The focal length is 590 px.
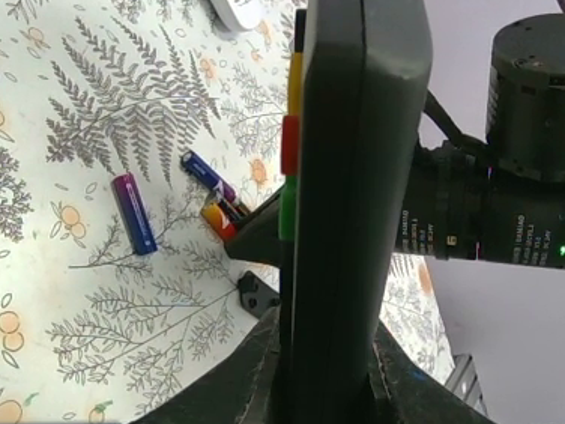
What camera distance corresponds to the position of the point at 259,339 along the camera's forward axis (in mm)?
120

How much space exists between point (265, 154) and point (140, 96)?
13.0cm

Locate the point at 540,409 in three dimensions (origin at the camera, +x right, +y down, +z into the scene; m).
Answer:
(0.343, 0.262, 0.741)

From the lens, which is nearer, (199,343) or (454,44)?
(199,343)

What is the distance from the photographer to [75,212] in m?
0.289

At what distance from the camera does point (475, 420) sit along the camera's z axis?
0.253ft

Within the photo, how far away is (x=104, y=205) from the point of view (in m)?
0.305

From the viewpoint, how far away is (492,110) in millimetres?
258

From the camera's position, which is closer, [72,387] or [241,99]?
[72,387]

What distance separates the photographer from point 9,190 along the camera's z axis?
0.860 feet

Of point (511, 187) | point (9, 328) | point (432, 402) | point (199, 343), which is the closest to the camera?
point (432, 402)

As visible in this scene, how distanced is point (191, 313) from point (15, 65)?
152mm

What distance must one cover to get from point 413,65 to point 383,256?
0.080ft

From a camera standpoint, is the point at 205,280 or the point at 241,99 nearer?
the point at 205,280

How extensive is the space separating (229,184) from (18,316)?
0.169 meters

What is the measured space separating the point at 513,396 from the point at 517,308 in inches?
4.86

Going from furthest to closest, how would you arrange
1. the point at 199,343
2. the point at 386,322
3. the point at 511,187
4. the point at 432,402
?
the point at 386,322 > the point at 199,343 > the point at 511,187 > the point at 432,402

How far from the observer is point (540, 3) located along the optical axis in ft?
2.253

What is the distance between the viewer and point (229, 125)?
1.397 feet

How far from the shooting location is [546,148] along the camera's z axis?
24.3cm

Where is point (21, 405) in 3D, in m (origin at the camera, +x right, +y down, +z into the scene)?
(-0.103, 0.077, 0.237)

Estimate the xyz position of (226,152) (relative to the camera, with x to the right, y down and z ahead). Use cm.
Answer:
(-3.8, -4.0, 41.4)

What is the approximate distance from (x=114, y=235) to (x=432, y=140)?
1.678 feet
